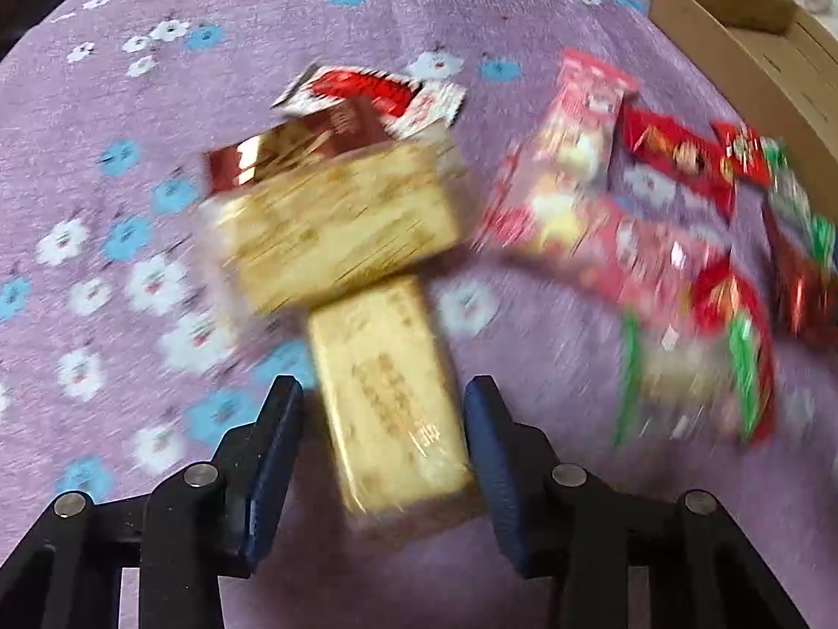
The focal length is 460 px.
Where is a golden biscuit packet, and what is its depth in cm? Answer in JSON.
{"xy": [389, 395], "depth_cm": 11.6}
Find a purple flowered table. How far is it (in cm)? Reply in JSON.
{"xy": [55, 113], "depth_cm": 20.0}
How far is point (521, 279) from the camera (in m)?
0.145
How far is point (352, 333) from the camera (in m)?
0.125
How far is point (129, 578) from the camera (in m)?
0.098
